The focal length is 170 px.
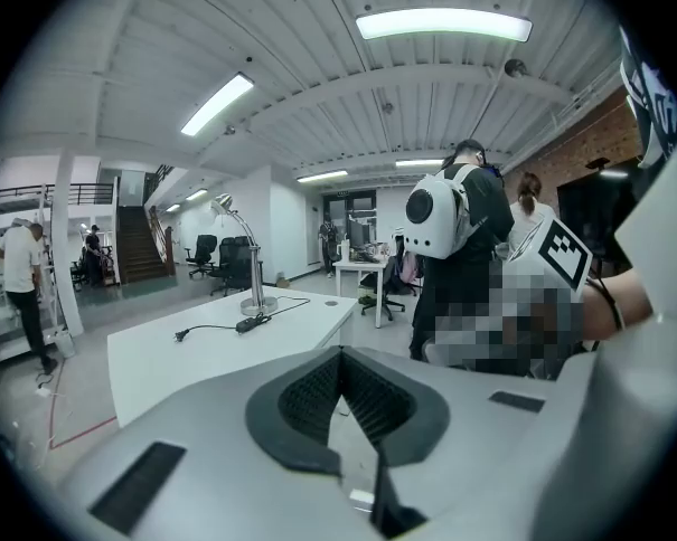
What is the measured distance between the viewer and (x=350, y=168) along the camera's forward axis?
3372mm

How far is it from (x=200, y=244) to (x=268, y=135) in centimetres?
313.6

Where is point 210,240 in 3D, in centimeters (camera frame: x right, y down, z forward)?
(-332.6, -75.7, 375.4)

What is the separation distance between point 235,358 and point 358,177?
4477mm

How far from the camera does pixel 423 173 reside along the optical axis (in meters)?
3.477

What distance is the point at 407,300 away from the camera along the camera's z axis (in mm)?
2836

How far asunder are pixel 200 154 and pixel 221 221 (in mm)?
1930

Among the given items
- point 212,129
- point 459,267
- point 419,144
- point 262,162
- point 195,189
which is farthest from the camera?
point 195,189

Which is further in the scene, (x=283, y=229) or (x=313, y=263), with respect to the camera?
(x=313, y=263)

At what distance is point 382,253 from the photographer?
226.2 centimetres

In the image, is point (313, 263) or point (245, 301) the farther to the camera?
point (313, 263)

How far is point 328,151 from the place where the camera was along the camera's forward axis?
2.999 m

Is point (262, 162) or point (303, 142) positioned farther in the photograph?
point (262, 162)

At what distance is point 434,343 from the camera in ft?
0.458

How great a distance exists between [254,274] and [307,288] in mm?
2987

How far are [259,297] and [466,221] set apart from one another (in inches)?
40.47

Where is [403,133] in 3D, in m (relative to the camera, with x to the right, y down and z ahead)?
(1.108, -2.333, 2.281)

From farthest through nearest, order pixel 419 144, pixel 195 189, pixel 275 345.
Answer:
pixel 195 189
pixel 419 144
pixel 275 345

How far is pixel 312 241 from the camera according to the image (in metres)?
4.855

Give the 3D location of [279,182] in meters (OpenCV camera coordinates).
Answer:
(-1.368, -2.022, 3.496)

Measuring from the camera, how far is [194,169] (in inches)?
98.69

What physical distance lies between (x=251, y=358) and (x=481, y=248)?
43.07 inches

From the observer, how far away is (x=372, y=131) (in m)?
2.311
